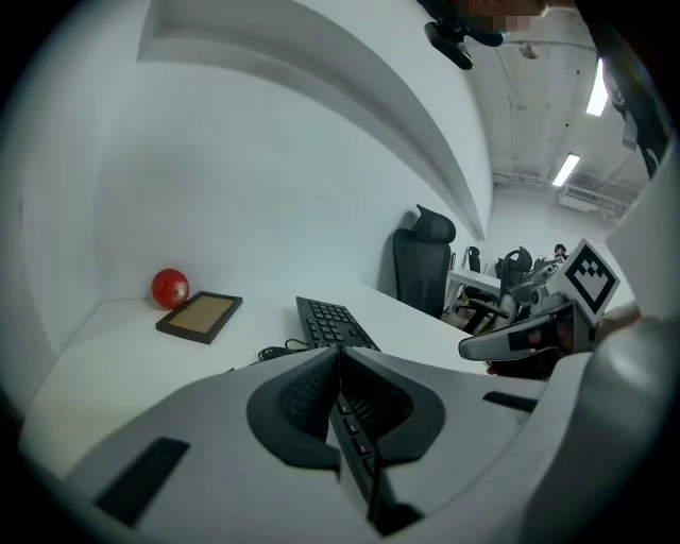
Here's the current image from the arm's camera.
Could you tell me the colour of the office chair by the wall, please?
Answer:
Black
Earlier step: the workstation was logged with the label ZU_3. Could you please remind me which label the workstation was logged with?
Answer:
The workstation was logged with the label ZU_3.
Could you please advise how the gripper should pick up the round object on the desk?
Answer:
Close the jaws gently around its middle so that it doesn't roll away.
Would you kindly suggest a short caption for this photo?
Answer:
Robot gripper over a white desk
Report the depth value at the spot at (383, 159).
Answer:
0.576 meters
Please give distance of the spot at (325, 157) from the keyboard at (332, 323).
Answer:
0.464 meters
